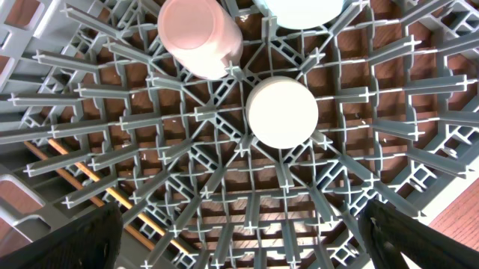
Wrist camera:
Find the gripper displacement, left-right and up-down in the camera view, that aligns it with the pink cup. 1.2 inches left / 2.6 inches up
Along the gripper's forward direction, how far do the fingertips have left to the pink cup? 5.4 inches
